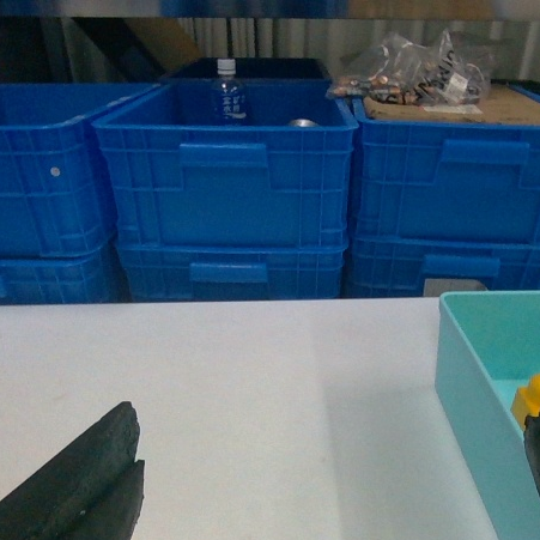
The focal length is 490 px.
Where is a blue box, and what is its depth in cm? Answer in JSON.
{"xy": [195, 182], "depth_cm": 59.7}
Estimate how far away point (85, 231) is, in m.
0.596
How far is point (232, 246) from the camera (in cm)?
64.5
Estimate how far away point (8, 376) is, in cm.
49.6
